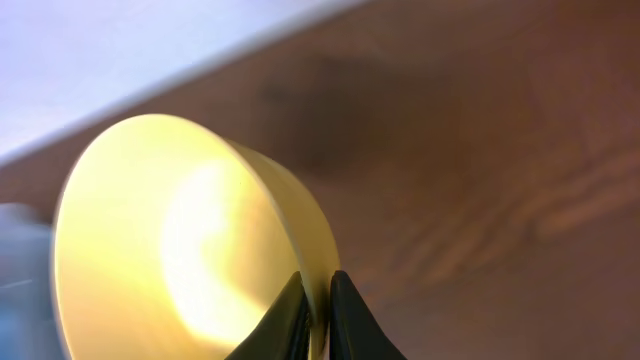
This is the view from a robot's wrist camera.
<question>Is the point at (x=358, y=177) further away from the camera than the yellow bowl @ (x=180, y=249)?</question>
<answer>yep</answer>
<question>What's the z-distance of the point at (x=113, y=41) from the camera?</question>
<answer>358 mm</answer>
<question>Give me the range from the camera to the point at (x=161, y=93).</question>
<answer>442 mm</answer>
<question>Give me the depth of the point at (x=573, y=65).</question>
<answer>340 mm</answer>
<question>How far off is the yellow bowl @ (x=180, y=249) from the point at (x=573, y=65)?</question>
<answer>414 mm</answer>
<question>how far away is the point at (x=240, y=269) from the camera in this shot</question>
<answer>144 mm</answer>
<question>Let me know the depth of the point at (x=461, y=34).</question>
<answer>377 mm</answer>
